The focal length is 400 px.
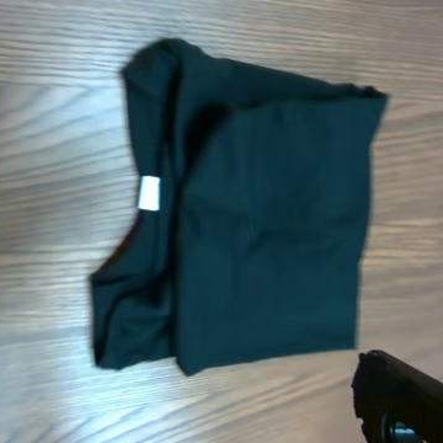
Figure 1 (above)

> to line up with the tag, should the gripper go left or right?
Left
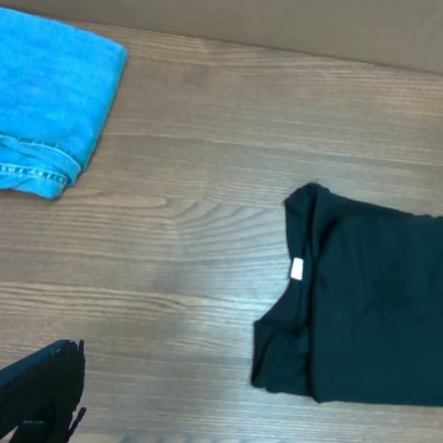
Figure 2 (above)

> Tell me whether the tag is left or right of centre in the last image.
Right
